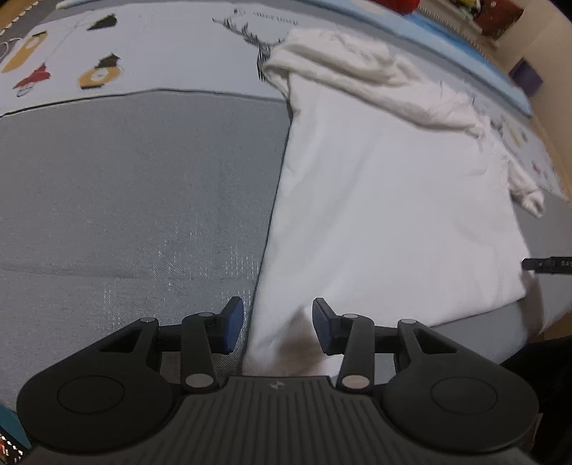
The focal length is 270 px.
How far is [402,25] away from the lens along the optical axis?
57.5 centimetres

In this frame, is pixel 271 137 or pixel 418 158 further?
pixel 418 158

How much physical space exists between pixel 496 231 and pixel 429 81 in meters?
0.38

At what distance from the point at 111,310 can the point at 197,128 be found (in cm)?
21.2

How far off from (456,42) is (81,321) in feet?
5.06

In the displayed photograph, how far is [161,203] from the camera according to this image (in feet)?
0.78

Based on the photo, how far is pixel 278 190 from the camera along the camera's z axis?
0.27 metres

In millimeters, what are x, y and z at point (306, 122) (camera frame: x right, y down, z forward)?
(34, -145, 313)

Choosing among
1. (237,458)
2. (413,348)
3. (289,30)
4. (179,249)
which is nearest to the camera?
(237,458)

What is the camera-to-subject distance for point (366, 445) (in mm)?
39

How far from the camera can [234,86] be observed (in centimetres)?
31.3

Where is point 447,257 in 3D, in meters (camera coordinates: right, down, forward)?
(0.215, 0.024, 0.294)

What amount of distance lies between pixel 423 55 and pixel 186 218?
78.2 centimetres

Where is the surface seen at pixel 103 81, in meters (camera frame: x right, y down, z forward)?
(-0.250, -0.222, 0.268)

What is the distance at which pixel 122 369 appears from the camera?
5.8cm

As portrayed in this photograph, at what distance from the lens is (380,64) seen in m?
0.38

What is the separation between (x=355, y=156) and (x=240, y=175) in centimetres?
14.5

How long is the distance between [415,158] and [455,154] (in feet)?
0.42

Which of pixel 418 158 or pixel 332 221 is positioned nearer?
pixel 332 221

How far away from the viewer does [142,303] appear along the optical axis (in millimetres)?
206

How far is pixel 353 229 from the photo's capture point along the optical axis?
27.3cm

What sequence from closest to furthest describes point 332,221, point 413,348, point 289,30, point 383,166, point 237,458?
point 237,458 < point 413,348 < point 332,221 < point 383,166 < point 289,30

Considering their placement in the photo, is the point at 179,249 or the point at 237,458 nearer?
the point at 237,458
